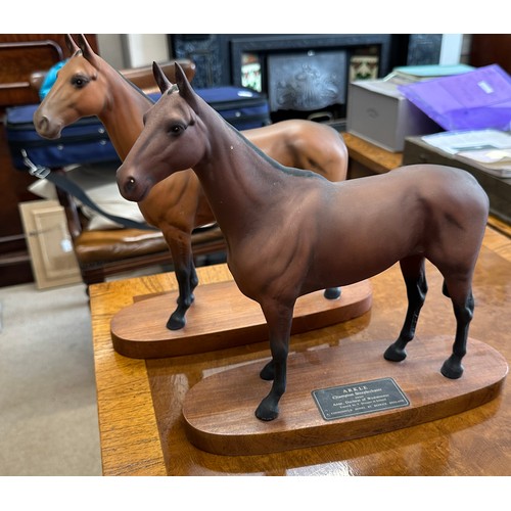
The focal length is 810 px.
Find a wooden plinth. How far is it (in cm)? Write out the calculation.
Location: (327, 370)
Edges: (186, 422), (505, 367)
Apparent span = sqrt((505 - 186)^2 + (422 - 367)^2) = 324 px
Physical span: about 30.6 cm
Depth = focal length * physical span / apparent span = 810 * 30.6 / 324 = 76.5 cm
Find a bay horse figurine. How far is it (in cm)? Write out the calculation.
Location: (313, 223)
Edges: (132, 149), (469, 287)
Apparent span = sqrt((469 - 132)^2 + (287 - 149)^2) = 364 px
Physical span: about 32.1 cm
Depth = focal length * physical span / apparent span = 810 * 32.1 / 364 = 71.4 cm
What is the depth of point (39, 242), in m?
1.367
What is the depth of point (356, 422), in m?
0.745
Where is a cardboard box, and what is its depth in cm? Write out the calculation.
Location: (384, 114)
Edges: (347, 96), (435, 132)
Apparent span = sqrt((435 - 347)^2 + (132 - 96)^2) = 95 px
Physical span: about 14.4 cm
Depth = focal length * physical span / apparent span = 810 * 14.4 / 95 = 122.8 cm
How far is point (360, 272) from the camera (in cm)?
73.4
